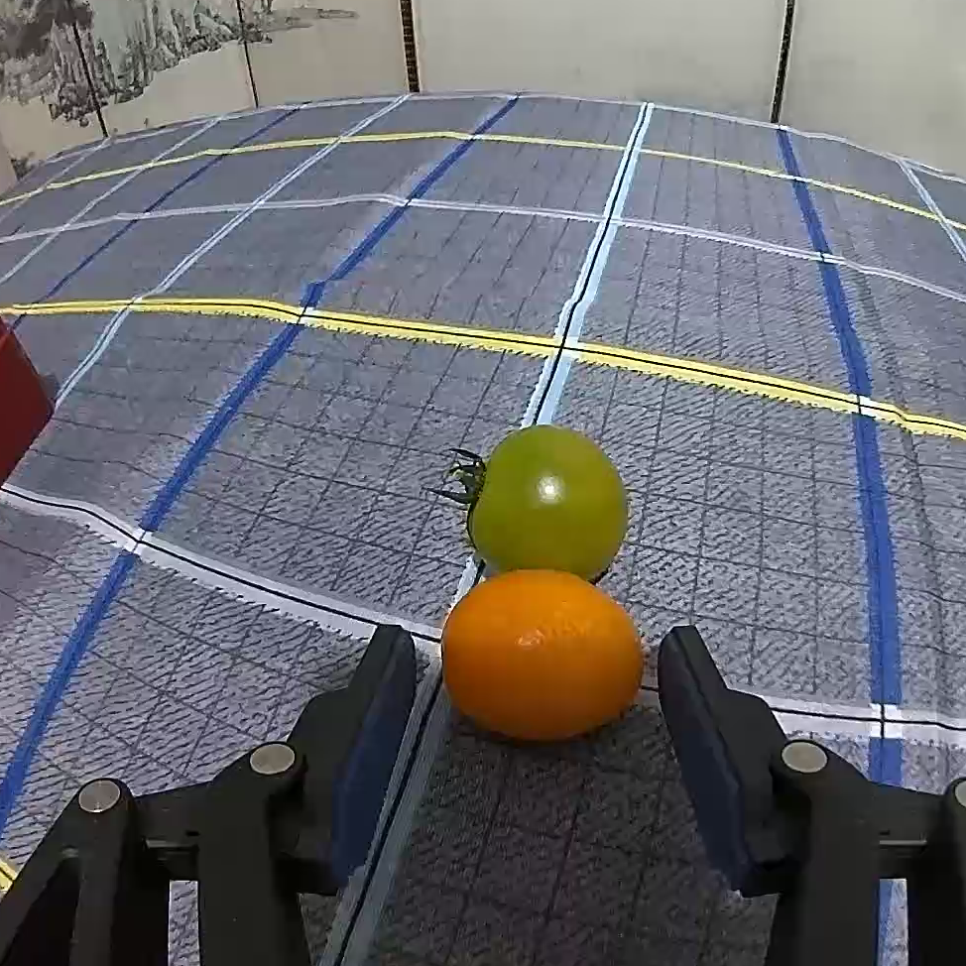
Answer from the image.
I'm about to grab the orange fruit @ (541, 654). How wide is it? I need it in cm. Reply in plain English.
roughly 3.7 centimetres
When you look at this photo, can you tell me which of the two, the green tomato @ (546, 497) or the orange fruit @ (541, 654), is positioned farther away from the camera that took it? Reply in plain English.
The green tomato is the more distant one.
